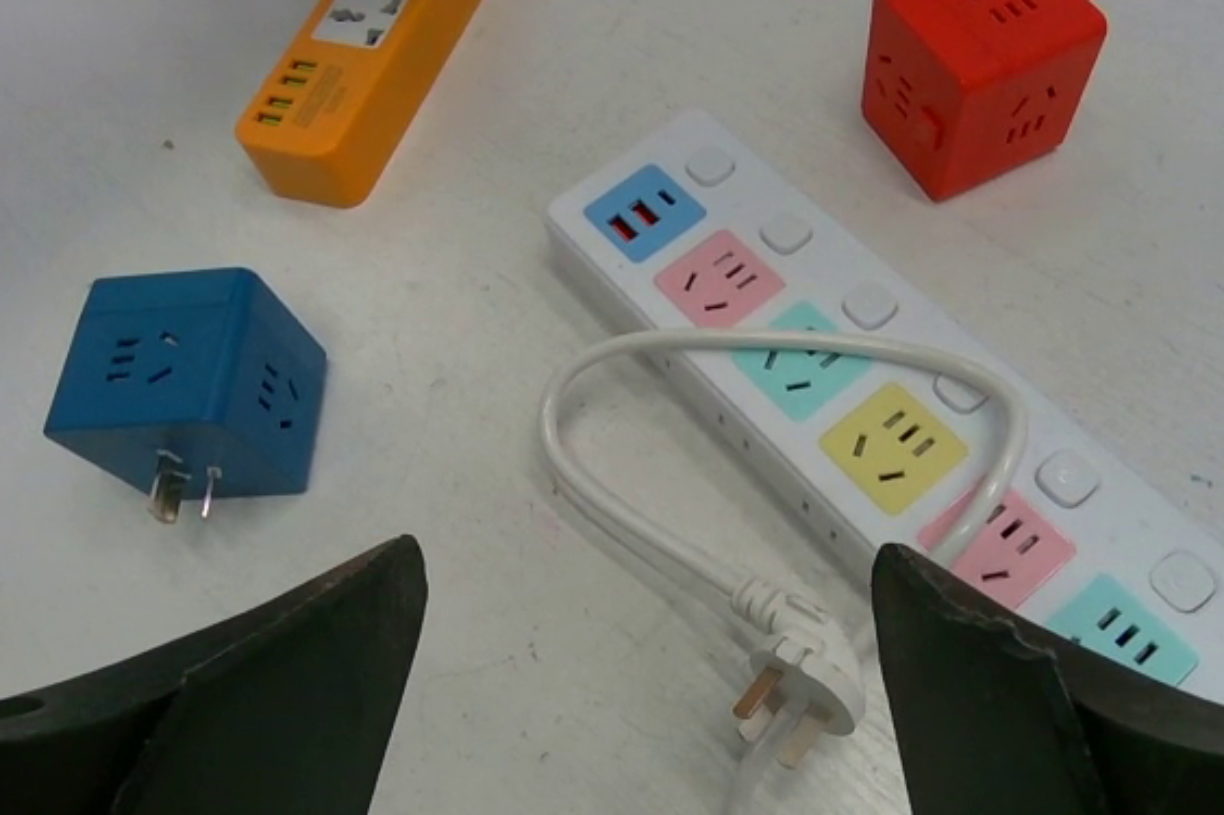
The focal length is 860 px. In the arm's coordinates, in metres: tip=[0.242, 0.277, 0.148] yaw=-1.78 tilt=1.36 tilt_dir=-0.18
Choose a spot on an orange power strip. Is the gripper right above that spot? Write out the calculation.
Orange power strip: at (320, 131)
Spot straight below the gripper: (705, 713)
Gap right in the picture ≈ -0.153 m
Gap up in the picture ≈ 0.223 m
Picture right, in the arm's axes = (cos(yaw), sin(yaw)) = (cos(-1.78), sin(-1.78)) = (-0.208, -0.978)
Picture up, in the arm's axes = (-sin(yaw), cos(yaw)) = (0.978, -0.208)
Move = gap right × picture right + gap up × picture up = -0.153 × (-0.208, -0.978) + 0.223 × (0.978, -0.208) = (0.250, 0.103) m
Target = tip + move = (0.242, 0.277) + (0.250, 0.103) = (0.492, 0.380) m
Length of the move = √(0.250² + 0.103²) = 0.270 m
Lined up (within 0.02 m)? 0.270 ≥ 0.02, so no
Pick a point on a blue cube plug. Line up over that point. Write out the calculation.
Blue cube plug: at (190, 390)
Spot straight below the gripper: (705, 713)
Gap right in the picture ≈ -0.155 m
Gap up in the picture ≈ 0.087 m
Picture right, in the arm's axes = (cos(yaw), sin(yaw)) = (cos(-1.78), sin(-1.78)) = (-0.208, -0.978)
Picture up, in the arm's axes = (-sin(yaw), cos(yaw)) = (0.978, -0.208)
Move = gap right × picture right + gap up × picture up = -0.155 × (-0.208, -0.978) + 0.087 × (0.978, -0.208) = (0.117, 0.133) m
Target = tip + move = (0.242, 0.277) + (0.117, 0.133) = (0.359, 0.410) m
Length of the move = √(0.117² + 0.133²) = 0.177 m
Lined up already (within 0.02 m)? 0.177 ≥ 0.02, so no
